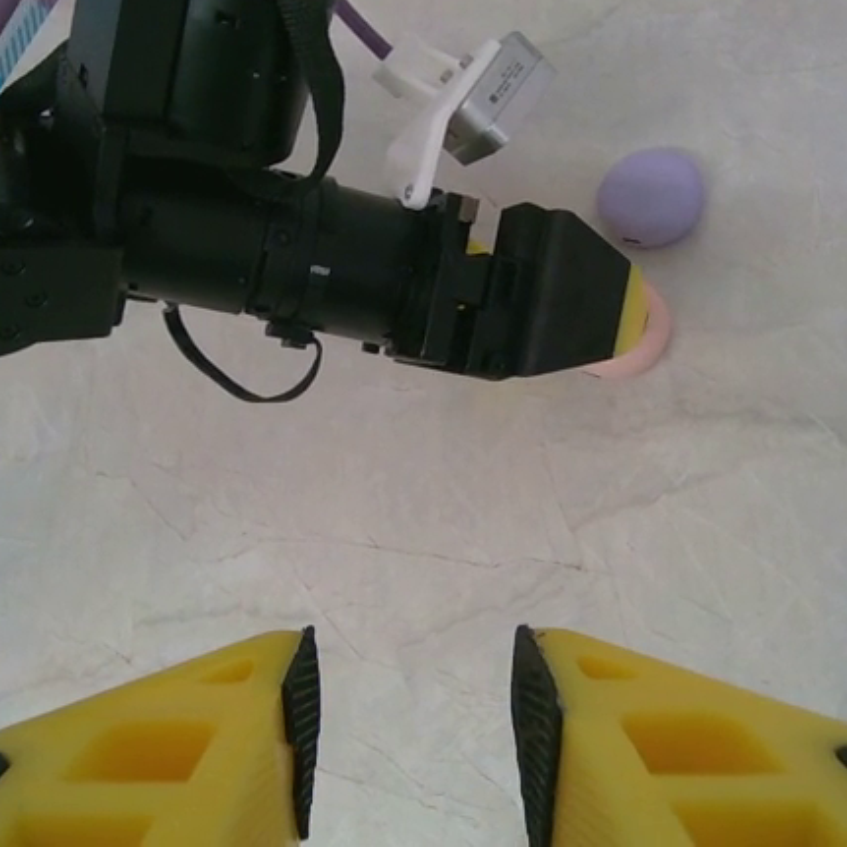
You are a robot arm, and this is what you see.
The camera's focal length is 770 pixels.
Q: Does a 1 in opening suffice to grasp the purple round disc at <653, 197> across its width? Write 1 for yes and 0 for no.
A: 0
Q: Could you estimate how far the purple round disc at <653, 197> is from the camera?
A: ~14.3 in
